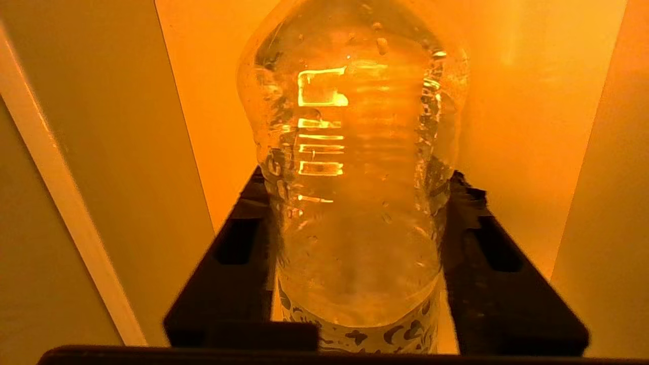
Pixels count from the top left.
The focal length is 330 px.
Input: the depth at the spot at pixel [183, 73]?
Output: In this image, the depth of the spot at pixel [183, 73] is roughly 5.6 in.
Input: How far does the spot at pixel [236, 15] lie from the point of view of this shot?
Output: The camera is separated from the spot at pixel [236, 15] by 5.1 in.
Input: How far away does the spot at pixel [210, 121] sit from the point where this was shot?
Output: In camera coordinates, the spot at pixel [210, 121] has a depth of 6.0 in.
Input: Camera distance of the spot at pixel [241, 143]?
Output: The camera sees the spot at pixel [241, 143] at a depth of 6.2 in.
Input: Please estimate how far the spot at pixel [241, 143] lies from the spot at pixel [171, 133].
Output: The Euclidean distance from the spot at pixel [241, 143] to the spot at pixel [171, 133] measures 1.2 in.
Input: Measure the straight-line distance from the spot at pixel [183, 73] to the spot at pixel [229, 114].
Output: Measured point to point, the spot at pixel [183, 73] and the spot at pixel [229, 114] are 1.0 in apart.
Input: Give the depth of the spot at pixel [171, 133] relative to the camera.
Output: The image puts the spot at pixel [171, 133] at a depth of 5.8 in.
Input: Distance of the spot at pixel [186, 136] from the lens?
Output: The range from the camera to the spot at pixel [186, 136] is 6.1 in.
